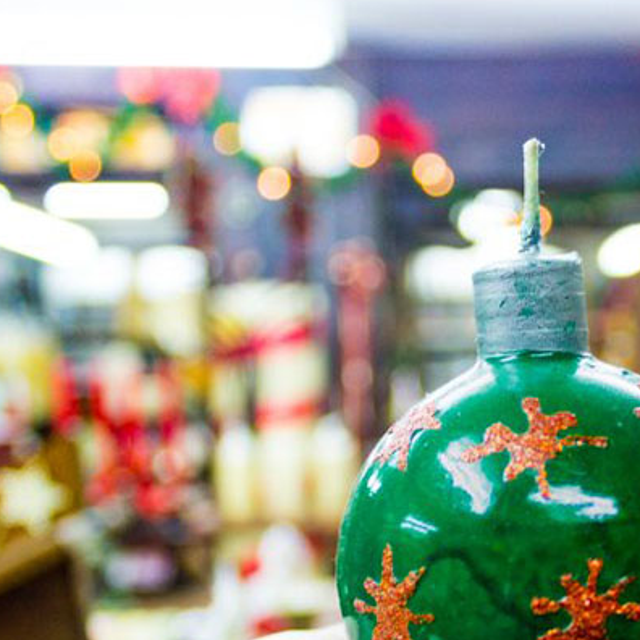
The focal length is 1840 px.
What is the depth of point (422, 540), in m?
0.297
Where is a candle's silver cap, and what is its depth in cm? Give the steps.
Pixel: (530, 304)
Opposite edges: (474, 312), (584, 298)
Span in the image = √((584 − 474)² + (312 − 298)²) = 111 px
Real span ≈ 1.9 cm
Depth = focal length × real span / span in the image = 1840 × 1.9 / 111 = 31.5 cm
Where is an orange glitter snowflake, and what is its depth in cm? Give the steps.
Pixel: (532, 443)
Opposite edges: (459, 456), (608, 440)
Span in the image = √((608 − 459)² + (456 − 440)²) = 150 px
Real span ≈ 2.4 cm
Depth = focal length × real span / span in the image = 1840 × 2.4 / 150 = 29.4 cm
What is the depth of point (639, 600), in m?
0.293
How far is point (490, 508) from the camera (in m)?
0.293
